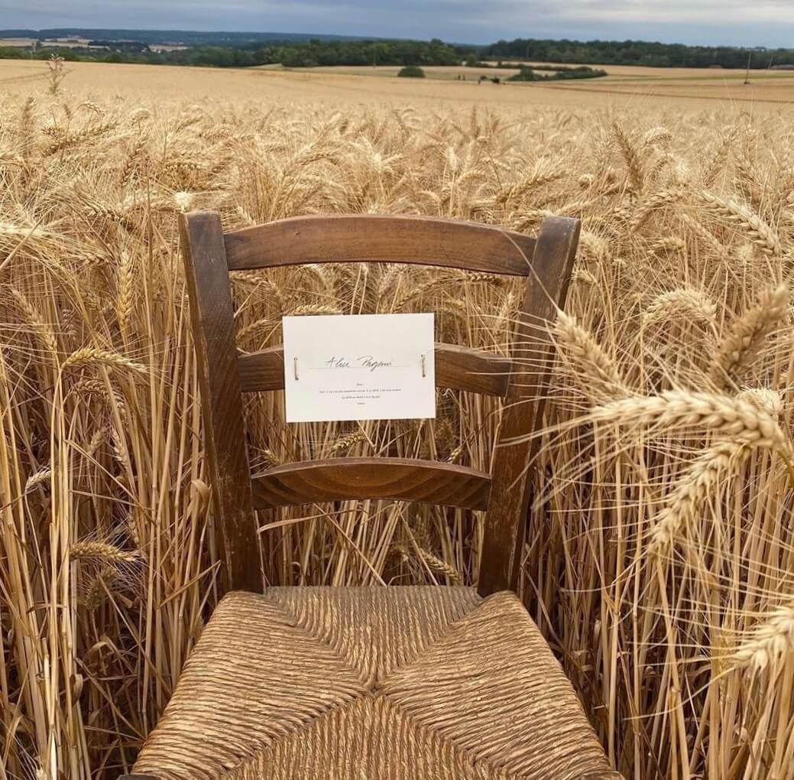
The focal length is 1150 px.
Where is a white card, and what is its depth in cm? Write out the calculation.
Position in the image: (359, 368)
Opposite edges: (284, 368), (433, 366)
Size in the image = √((433 − 284)² + (368 − 366)²) = 149 px
True size ≈ 15.4 cm
Distance = focal length × true size / size in the image = 1150 × 15.4 / 149 = 118.9 cm
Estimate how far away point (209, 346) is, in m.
1.150
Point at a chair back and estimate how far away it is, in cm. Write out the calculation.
Position in the image: (450, 371)
Opposite edges: (199, 384), (549, 365)
Size in the image = √((549 − 199)² + (384 − 365)²) = 351 px
True size ≈ 36.0 cm
Distance = focal length × true size / size in the image = 1150 × 36.0 / 351 = 117.9 cm
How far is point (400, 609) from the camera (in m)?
1.191
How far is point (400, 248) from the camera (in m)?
1.185
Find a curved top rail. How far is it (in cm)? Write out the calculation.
Position in the image: (381, 242)
Opposite edges: (224, 240), (533, 247)
Size in the image = √((533 − 224)² + (247 − 240)²) = 309 px
True size ≈ 31.7 cm
Distance = focal length × true size / size in the image = 1150 × 31.7 / 309 = 118.0 cm
